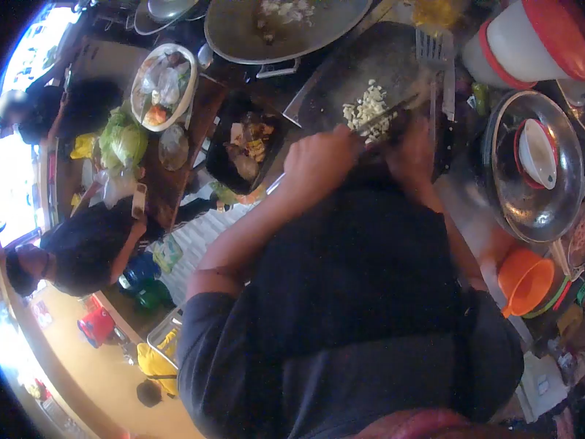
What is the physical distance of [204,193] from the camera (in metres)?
1.596

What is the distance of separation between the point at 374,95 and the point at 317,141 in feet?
0.620

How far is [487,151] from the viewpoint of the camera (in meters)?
0.272

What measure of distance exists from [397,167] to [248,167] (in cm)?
77.7

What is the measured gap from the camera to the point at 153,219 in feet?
2.872

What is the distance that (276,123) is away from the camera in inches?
38.37

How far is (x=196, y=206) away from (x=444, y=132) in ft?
5.505

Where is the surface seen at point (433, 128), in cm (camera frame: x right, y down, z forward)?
(25.6, -17.1, 33.2)

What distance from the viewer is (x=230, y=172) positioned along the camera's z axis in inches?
41.31

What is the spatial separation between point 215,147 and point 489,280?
4.070 ft

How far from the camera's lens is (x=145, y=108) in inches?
23.17

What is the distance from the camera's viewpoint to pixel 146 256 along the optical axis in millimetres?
1814

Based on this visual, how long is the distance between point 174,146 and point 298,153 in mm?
685

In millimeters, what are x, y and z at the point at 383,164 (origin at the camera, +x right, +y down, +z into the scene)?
(156, -96, 358)

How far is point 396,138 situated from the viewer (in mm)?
360

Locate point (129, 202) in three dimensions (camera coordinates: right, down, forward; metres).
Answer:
(-0.778, -0.083, 0.862)

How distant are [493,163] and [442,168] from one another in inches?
4.22

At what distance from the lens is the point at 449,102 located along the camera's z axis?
1.011 feet
